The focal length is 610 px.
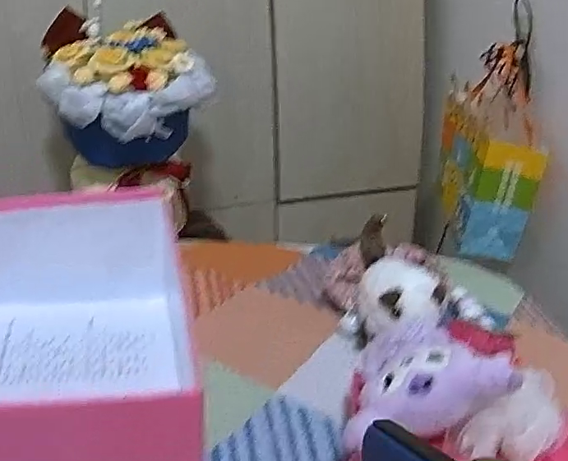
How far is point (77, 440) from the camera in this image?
0.871 feet

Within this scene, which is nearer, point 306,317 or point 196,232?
point 306,317

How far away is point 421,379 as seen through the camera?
1.146 ft

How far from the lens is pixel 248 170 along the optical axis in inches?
49.29

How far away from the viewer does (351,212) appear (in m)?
1.372

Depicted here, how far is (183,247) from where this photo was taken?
710 millimetres

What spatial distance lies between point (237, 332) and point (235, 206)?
2.486 feet

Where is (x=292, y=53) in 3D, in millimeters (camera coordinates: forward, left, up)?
(1194, -25, 352)

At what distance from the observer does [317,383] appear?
46.4 cm

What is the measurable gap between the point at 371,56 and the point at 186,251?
746 mm

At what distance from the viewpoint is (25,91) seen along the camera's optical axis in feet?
3.418

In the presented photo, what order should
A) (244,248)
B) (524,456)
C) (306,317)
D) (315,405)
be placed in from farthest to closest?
(244,248), (306,317), (315,405), (524,456)

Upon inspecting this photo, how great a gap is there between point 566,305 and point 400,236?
1.847ft

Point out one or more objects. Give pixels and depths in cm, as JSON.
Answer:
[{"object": "open pink box", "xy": [22, 433], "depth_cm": 25.7}, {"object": "purple plush toy", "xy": [433, 384], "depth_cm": 34.4}, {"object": "white-and-brown plush", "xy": [400, 285], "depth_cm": 47.3}]

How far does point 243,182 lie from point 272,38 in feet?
0.983

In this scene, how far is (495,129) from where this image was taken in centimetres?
95.2

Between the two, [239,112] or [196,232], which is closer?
[196,232]

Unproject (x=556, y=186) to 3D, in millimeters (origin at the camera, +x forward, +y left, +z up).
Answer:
(940, -452, 77)
